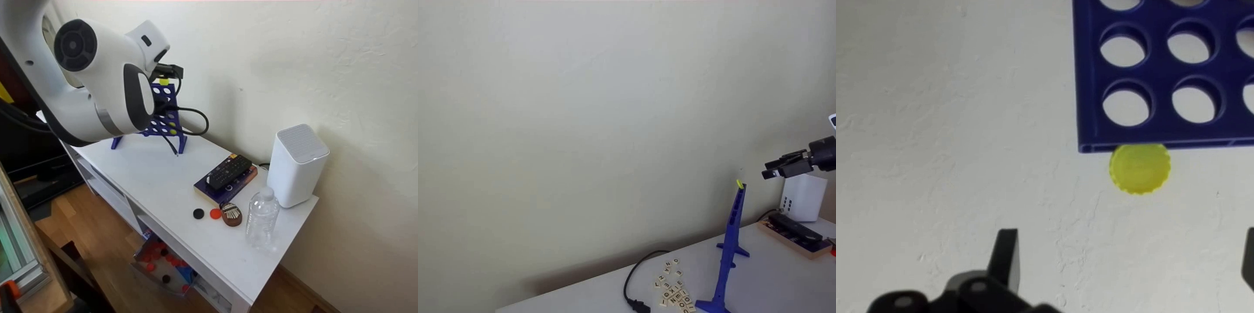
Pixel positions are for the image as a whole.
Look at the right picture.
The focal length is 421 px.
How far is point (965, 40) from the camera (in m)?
0.349
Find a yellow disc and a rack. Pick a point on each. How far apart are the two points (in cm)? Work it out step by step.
Yellow disc: pixel (1140, 169), depth ≈ 21.6 cm
Rack: pixel (1224, 134), depth ≈ 20.4 cm
Difference in the image plane ≈ 4.2 cm
Depth difference = 21.6 - 20.4 = 1.2 cm
Distance = √(difference in the image plane² + depth difference²) = √(4.2² + 1.2²) = 4.4 cm
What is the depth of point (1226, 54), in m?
0.211
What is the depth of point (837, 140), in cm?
28.2
